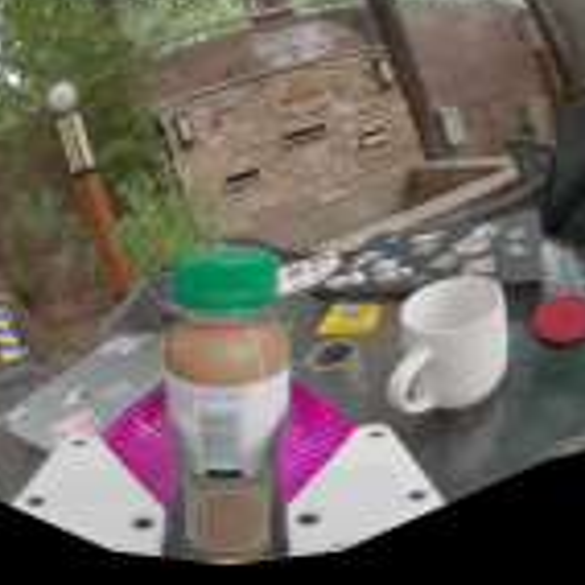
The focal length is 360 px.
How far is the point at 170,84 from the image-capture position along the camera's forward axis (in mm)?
3011

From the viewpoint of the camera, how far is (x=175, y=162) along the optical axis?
10.513ft

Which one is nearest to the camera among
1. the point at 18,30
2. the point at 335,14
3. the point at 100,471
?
the point at 100,471

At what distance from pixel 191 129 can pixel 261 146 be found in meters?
0.718

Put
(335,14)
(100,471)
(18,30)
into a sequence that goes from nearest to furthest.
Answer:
(100,471) < (18,30) < (335,14)

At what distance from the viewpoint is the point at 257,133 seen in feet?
10.856

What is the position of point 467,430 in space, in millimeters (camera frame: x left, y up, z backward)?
(-140, -111, -240)

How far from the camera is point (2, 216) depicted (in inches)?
98.07

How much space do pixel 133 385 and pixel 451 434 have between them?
1.260 feet

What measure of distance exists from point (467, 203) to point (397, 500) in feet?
6.909

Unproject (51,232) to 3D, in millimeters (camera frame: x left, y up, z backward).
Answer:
(1747, 392, -2186)

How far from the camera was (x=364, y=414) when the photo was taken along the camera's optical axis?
1.009 ft

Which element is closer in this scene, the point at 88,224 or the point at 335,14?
the point at 88,224

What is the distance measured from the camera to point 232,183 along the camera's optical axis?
11.137 ft

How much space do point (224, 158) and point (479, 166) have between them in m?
2.372

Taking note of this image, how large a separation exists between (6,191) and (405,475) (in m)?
3.624

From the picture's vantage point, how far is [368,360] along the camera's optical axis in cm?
38.6

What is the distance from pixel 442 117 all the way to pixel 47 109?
420.6cm

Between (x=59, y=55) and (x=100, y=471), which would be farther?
(x=59, y=55)

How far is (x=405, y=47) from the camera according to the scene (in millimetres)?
3214

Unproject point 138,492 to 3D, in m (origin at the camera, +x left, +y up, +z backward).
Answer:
(0.055, -0.081, -0.115)

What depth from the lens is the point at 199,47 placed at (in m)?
2.963

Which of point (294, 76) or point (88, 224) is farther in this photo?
point (294, 76)
